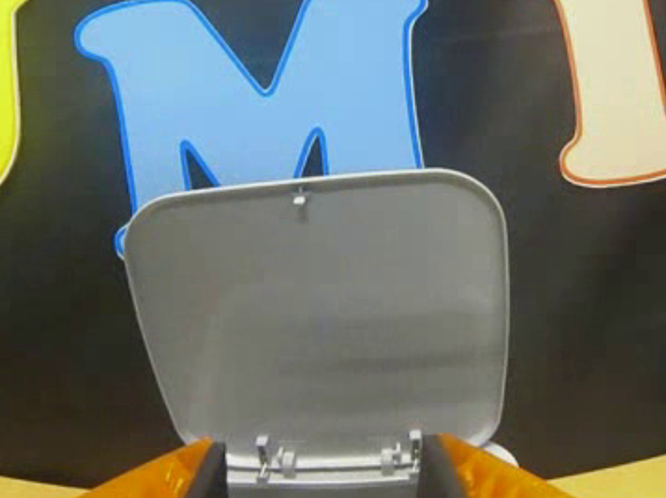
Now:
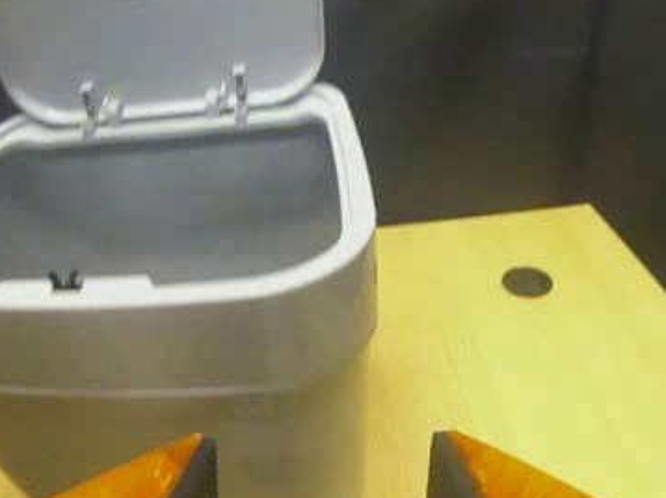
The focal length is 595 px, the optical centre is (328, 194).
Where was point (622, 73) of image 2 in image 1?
out of view
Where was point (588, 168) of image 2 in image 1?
out of view
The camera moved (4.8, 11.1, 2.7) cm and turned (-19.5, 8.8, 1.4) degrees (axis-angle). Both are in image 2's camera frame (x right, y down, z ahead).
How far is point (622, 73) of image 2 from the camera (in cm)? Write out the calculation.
Same point in image 1: out of view, so can't triangulate
Depth ≈ 63.1 cm
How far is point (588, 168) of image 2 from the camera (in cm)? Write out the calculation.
Same point in image 1: out of view, so can't triangulate
Depth ≈ 69.2 cm
